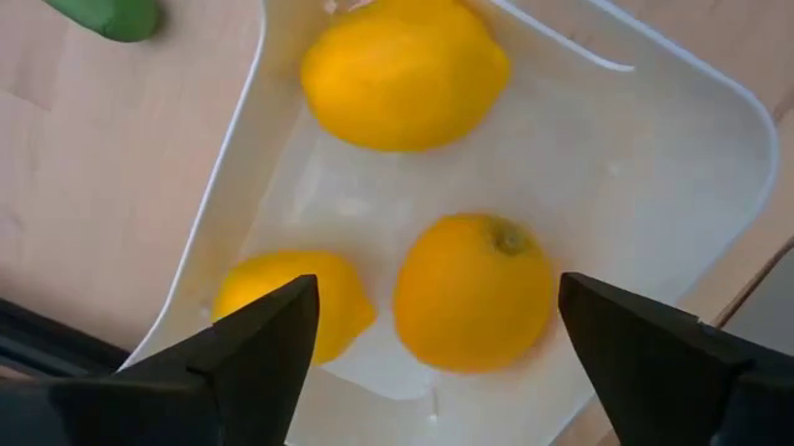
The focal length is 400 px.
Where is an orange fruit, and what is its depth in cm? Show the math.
Location: (475, 280)
Edge pixels: (461, 371), (487, 216)
Apparent span = √((487 - 461)² + (371 - 216)²) = 157 px
Actual span ≈ 6.4 cm
Depth = focal length · actual span / apparent span = 400 · 6.4 / 157 = 16.3 cm
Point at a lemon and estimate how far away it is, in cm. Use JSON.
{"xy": [266, 271], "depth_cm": 15.1}
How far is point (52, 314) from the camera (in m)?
0.212
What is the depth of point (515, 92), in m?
0.170
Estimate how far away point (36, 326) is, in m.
0.209
